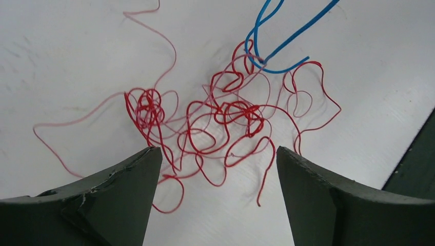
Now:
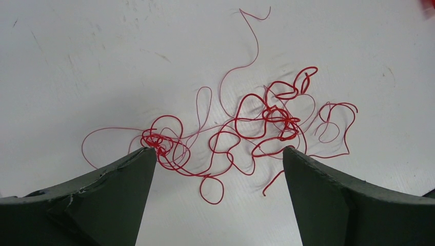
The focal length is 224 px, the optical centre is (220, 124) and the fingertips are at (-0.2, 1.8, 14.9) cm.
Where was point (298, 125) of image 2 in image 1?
[261, 112]
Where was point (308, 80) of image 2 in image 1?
[249, 56]
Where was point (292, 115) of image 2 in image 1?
[251, 102]
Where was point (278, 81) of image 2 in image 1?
[218, 72]
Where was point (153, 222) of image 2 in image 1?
out of view
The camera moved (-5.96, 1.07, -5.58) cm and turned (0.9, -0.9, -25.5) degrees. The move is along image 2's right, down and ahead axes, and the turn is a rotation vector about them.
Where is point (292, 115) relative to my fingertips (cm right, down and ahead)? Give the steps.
Match in image 1: (251, 102)
Lens distortion: small
With the camera's turn undone = (251, 102) rotated by (-0.9, 0.9, 25.5) degrees = (260, 122)
Disparity in x = 260 − 292 = -32 px
Pixels from centre = 260 − 220 = 40 px
Depth = (focal length × move right − pixels from centre × move ahead) ÷ disparity = (224 × (-5.96) − 40 × (-5.58)) ÷ (-32) = (-1335.04 − (-223.2)) ÷ (-32) = -1111.84 ÷ (-32) = 34.7 cm
Right of the camera ≈ 11.2 cm
Down from the camera ≈ -1.6 cm
Offset = (right, down, depth) − fingertips = (11.2, -1.6, 34.7) − (-0.2, 1.8, 14.9) = (11.4, -3.4, 19.8) cm
If I closed now, would that point be between the fingertips? no
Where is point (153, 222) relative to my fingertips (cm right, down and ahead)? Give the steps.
Match in image 1: out of view, so can't triangulate
Estimated depth ≈ 31.6 cm
Right of the camera ≈ -9.6 cm
Down from the camera ≈ 13.9 cm
Offset = (right, down, depth) − fingertips = (-9.6, 13.9, 31.6) − (-0.2, 1.8, 14.9) = (-9.4, 12.1, 16.7) cm
If I closed now, would that point be between the fingertips? no
